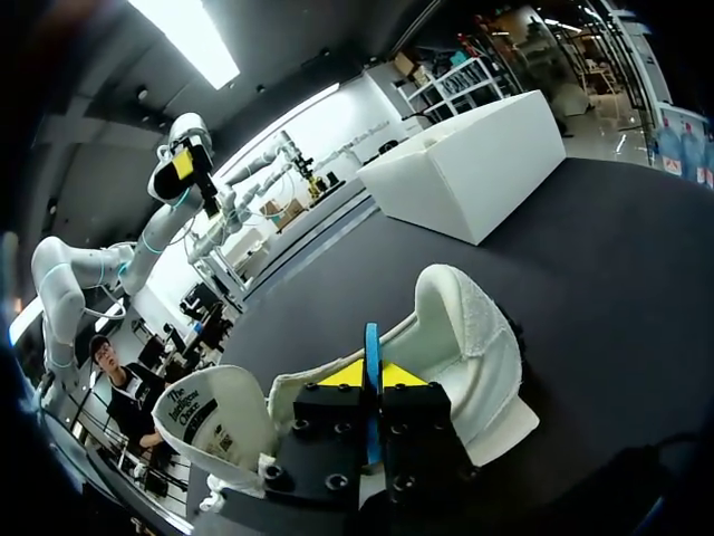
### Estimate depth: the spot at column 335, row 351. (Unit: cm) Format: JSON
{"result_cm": 30.4}

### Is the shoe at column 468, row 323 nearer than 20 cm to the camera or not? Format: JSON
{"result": true}

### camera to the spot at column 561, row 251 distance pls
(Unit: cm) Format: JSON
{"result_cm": 18.9}

